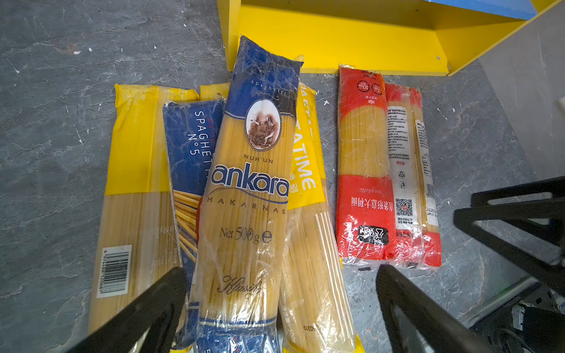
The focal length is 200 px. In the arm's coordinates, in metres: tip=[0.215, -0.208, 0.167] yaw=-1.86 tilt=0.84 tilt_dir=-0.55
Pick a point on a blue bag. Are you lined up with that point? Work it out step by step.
Blue bag: pixel (189, 143)
Spot straight below the gripper: (255, 265)
Error right in the picture: about -0.066 m
Error up in the picture: about 0.103 m
Picture right, in the arm's axes = (cos(yaw), sin(yaw)) = (cos(-1.86), sin(-1.86)) = (-0.285, -0.958)
Picture up, in the arm's axes = (-sin(yaw), cos(yaw)) = (0.958, -0.285)
Move = error right * picture right + error up * picture up = -0.066 * (-0.285, -0.958) + 0.103 * (0.958, -0.285) = (0.117, 0.034) m
Goal = tip + move = (0.215, -0.208) + (0.117, 0.034) = (0.332, -0.174) m
Distance to move = sqrt(0.117^2 + 0.034^2) = 0.122 m
Lined up (within 0.02 m)? 0.122 >= 0.02, so no
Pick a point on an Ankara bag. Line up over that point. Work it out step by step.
Ankara bag: pixel (247, 189)
Spot straight below the gripper: (255, 265)
Error right in the picture: about -0.009 m
Error up in the picture: about 0.060 m
Picture right, in the arm's axes = (cos(yaw), sin(yaw)) = (cos(-1.86), sin(-1.86)) = (-0.285, -0.958)
Picture up, in the arm's axes = (-sin(yaw), cos(yaw)) = (0.958, -0.285)
Move = error right * picture right + error up * picture up = -0.009 * (-0.285, -0.958) + 0.060 * (0.958, -0.285) = (0.060, -0.008) m
Goal = tip + move = (0.215, -0.208) + (0.060, -0.008) = (0.275, -0.216) m
Distance to move = sqrt(0.060^2 + (-0.008)^2) = 0.061 m
Lined up already (within 0.02 m)? 0.061 >= 0.02, so no
